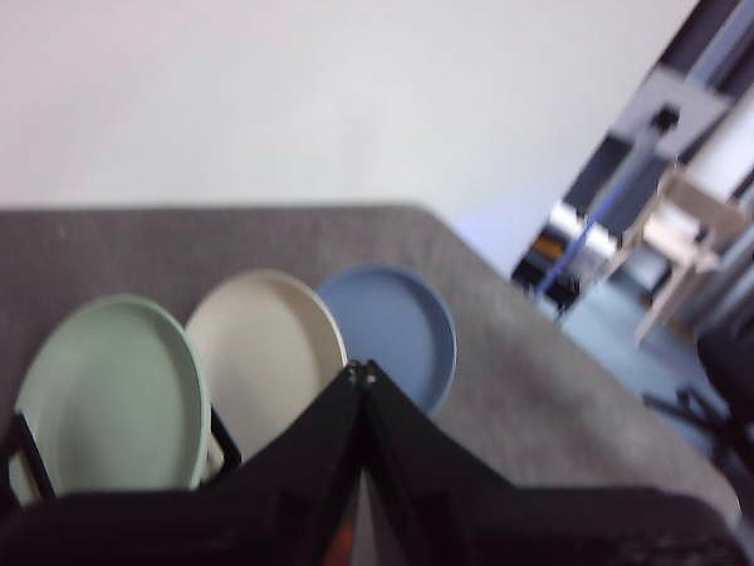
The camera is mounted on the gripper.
Your fingertips get to the green plate near 114,396 if you move the hand 196 millimeters left, 187 millimeters down and 276 millimeters forward.
